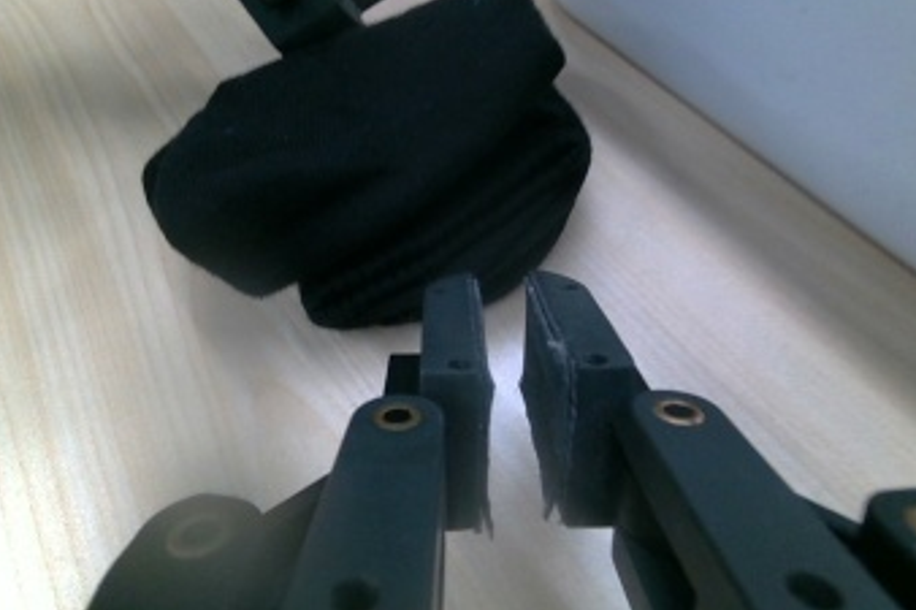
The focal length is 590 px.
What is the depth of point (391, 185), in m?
0.134
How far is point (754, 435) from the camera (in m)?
0.125
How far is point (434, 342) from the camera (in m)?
0.077
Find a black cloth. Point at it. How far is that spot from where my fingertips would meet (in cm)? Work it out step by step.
Where the fingertips would meet: pixel (495, 321), depth ≈ 11.2 cm
Black cloth: pixel (372, 172), depth ≈ 13.3 cm
Forward = object depth − fingertip depth = 13.3 − 11.2 = 2.1 cm
Right of the fingertips ≈ -2.6 cm
Down from the fingertips ≈ -3.2 cm
Distance = √(forward² + right² + down²) = √(2.1² + (-2.6)² + (-3.2)²) = 4.6 cm
